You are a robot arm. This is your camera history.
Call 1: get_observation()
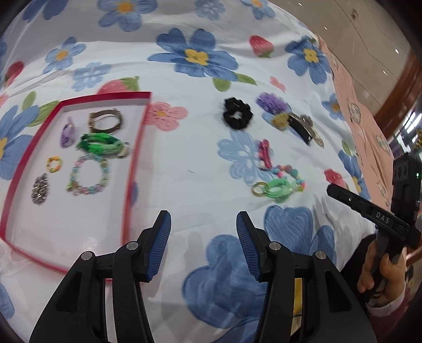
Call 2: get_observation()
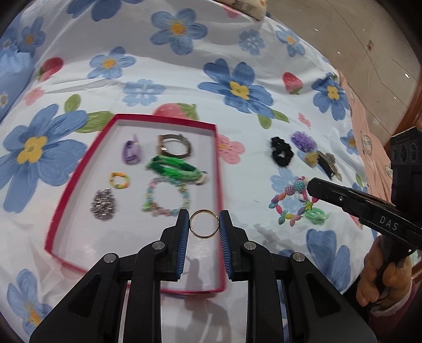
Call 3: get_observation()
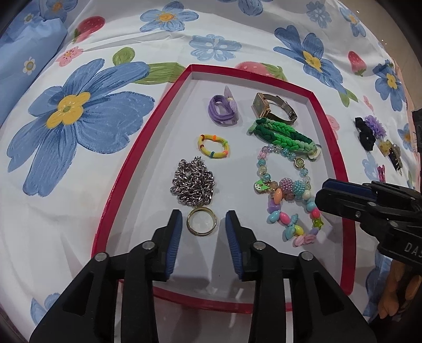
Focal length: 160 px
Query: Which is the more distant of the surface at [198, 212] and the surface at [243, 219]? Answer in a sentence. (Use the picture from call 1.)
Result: Checking the surface at [198, 212] against the surface at [243, 219], the farther from the camera turns out to be the surface at [198, 212].
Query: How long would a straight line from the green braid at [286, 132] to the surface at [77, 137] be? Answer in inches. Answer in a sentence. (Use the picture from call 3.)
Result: The 3D distance between the green braid at [286, 132] and the surface at [77, 137] comes to 9.9 inches.
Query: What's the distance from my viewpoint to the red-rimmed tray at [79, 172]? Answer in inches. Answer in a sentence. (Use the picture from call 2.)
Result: Judging by eye, the red-rimmed tray at [79, 172] is 7.6 inches from the camera.
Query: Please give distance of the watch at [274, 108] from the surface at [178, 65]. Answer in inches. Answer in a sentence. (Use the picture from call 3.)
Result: Between the watch at [274, 108] and the surface at [178, 65], the distance is 7.0 inches.
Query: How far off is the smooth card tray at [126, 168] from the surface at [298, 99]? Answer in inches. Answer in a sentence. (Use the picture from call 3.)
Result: The direct distance between the surface at [298, 99] and the smooth card tray at [126, 168] works out to 10.9 inches.
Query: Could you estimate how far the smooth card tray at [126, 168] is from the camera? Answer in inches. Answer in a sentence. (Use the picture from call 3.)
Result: The smooth card tray at [126, 168] is at a depth of 4.9 inches.
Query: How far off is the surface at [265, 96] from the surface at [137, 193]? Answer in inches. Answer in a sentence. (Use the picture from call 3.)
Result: Between the surface at [137, 193] and the surface at [265, 96], the distance is 8.4 inches.
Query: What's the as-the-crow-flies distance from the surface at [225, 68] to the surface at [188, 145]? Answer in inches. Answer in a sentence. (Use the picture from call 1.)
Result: distance from the surface at [225, 68] to the surface at [188, 145] is roughly 14.2 inches
